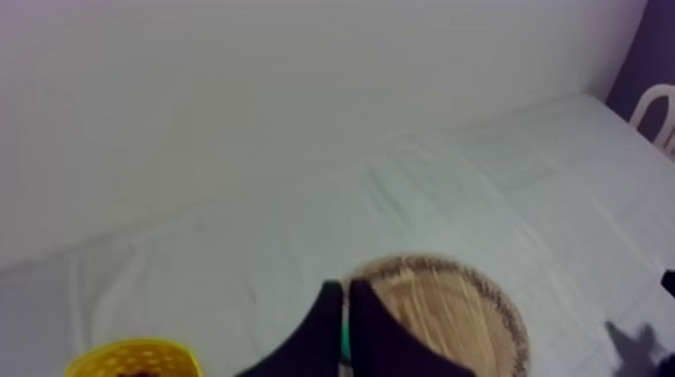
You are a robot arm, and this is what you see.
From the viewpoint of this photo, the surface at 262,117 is 51.1 cm away.
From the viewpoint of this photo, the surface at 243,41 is 42.7 cm away.
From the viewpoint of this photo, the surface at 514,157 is 68.3 cm away.
